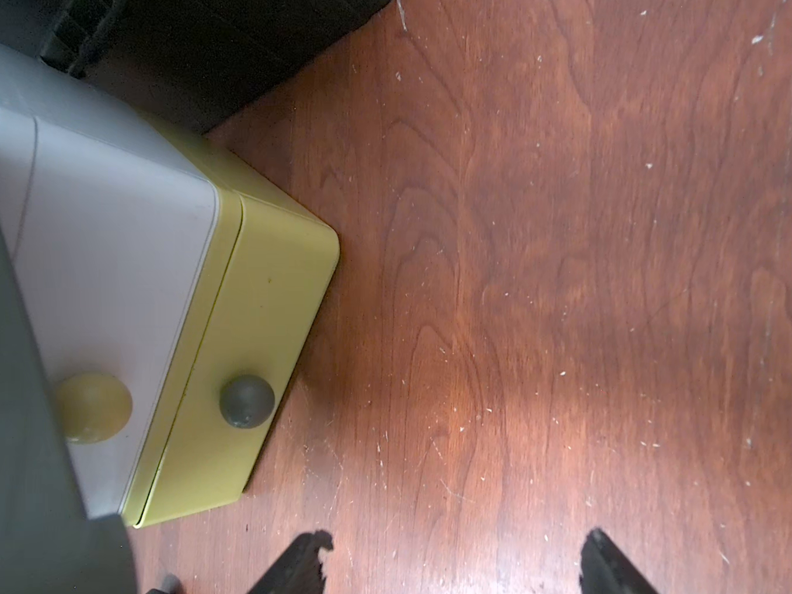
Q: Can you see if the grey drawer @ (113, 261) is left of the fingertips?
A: Yes
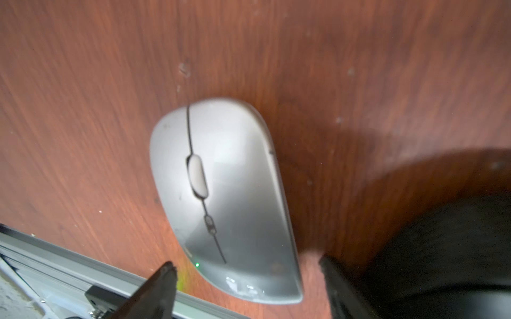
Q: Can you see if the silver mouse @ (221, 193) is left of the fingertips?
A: Yes
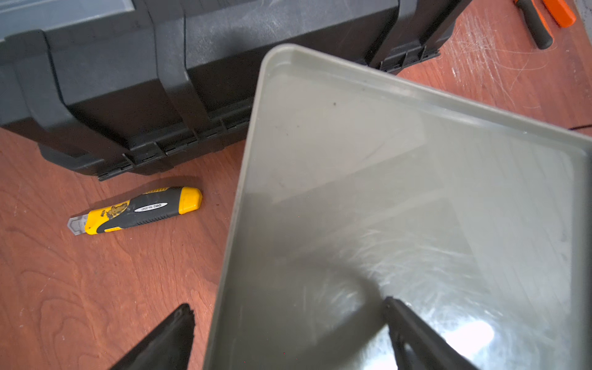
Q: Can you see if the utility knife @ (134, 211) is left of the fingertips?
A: Yes
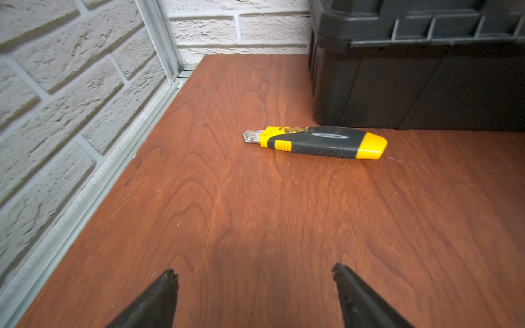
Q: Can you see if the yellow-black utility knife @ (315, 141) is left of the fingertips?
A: No
